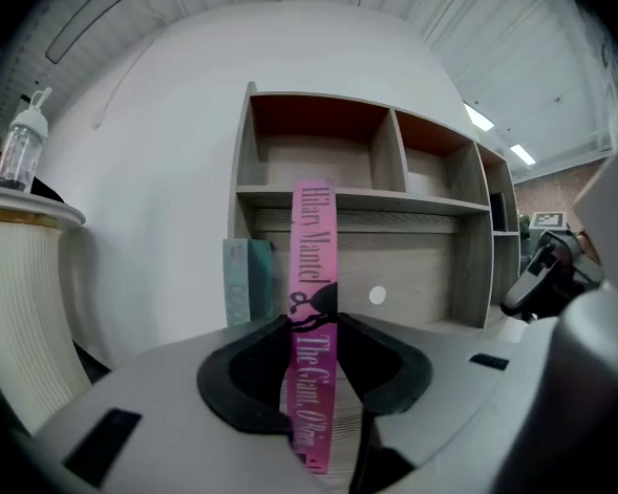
Q: Estimate the distance between the camera and the upright pink book @ x=316, y=247. Give it in meters. Leave out the unit.
A: 0.101
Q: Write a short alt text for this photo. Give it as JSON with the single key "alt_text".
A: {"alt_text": "A gripper's view of a book held upright in front of a wooden shelf unit against a white wall."}
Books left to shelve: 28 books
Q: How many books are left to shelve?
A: There are 28 books left to shelve.
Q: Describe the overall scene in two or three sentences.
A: A gripper with black fingertips holds a book upright in front of a wooden shelf unit with several mostly empty compartments. A teal item stands by the left side of the unit, and a clear bottle sits on a round surface at the far left. The wall behind is white, and bright ceiling lights show at the upper right.
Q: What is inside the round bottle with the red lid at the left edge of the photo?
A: The bottle at the left has a pale, whitish-green lid rather than a red one, and its contents aren't clear.
Q: Camera distance of the spot at pixel x=234, y=270, in meters? Leave out the unit.
A: 0.195
